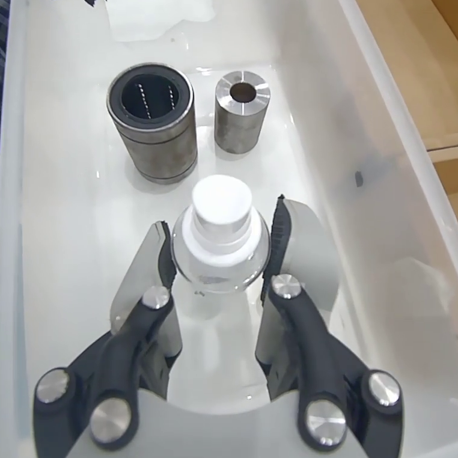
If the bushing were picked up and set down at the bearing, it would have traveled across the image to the left.
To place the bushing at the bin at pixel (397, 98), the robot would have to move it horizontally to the right in the image.
